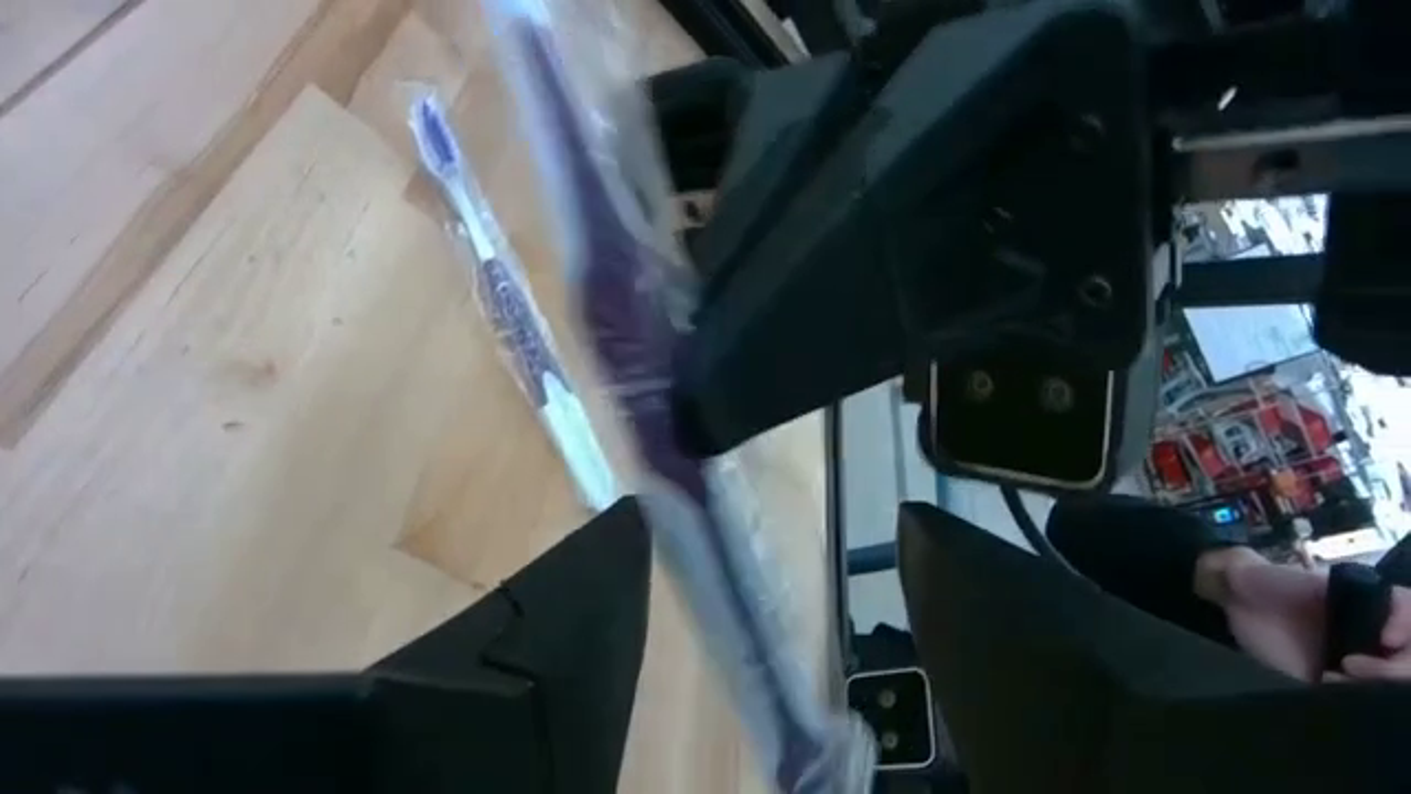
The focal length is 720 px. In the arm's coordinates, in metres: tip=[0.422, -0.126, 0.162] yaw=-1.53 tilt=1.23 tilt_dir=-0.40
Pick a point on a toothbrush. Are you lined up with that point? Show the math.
Toothbrush: pixel (664, 466)
Going straight down, the gripper lands at: (317, 704)
Error right in the picture ≈ -0.028 m (measured in the arm's xy plane; from this camera angle, the point appears right of the landing spot)
Error up in the picture ≈ -0.005 m (measured in the arm's xy plane; from this camera angle, the point appears above the landing spot)
Picture right, in the arm's axes = (cos(yaw), sin(yaw)) = (cos(-1.53), sin(-1.53)) = (0.041, -0.999)
Picture up, in the arm's axes = (-sin(yaw), cos(yaw)) = (0.999, 0.041)
Move = error right × picture right + error up × picture up = -0.028 × (0.041, -0.999) + (-0.005) × (0.999, 0.041) = (-0.006, 0.028) m
New position = tip + move = (0.422, -0.126) + (-0.006, 0.028) = (0.416, -0.098) m
Length of the move = √((-0.006)² + 0.028²) = 0.029 m
Lined up (within 0.02 m)? 0.029 ≥ 0.02, so no
